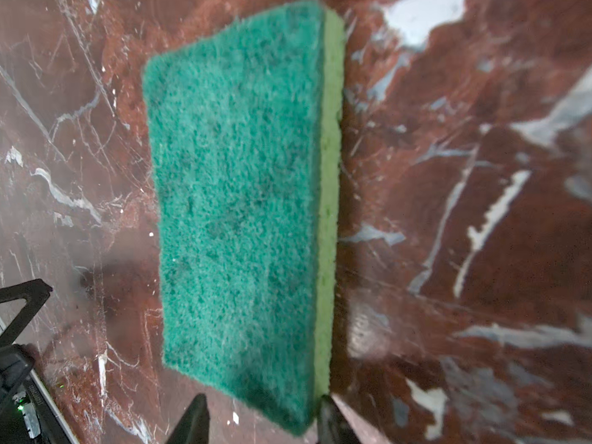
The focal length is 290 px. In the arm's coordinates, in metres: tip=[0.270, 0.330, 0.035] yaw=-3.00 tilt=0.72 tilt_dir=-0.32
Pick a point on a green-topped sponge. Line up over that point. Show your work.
Green-topped sponge: at (242, 94)
Going straight down, the gripper lands at: (259, 403)
Offset right in the image ≈ -0.005 m
Offset up in the image ≈ 0.092 m
Image right, in the arm's axes = (cos(yaw), sin(yaw)) = (cos(-3.00), sin(-3.00)) = (-0.990, -0.141)
Image up, in the arm's axes = (-sin(yaw), cos(yaw)) = (0.141, -0.990)
Move = offset right × image right + offset up × image up = -0.005 × (-0.990, -0.141) + 0.092 × (0.141, -0.990) = (0.018, -0.090) m
Target = tip + move = (0.270, 0.330) + (0.018, -0.090) = (0.288, 0.240) m
Distance to move = √(0.018² + (-0.090)²) = 0.092 m
Already lined up (within 0.02 m)? 0.092 ≥ 0.02, so no
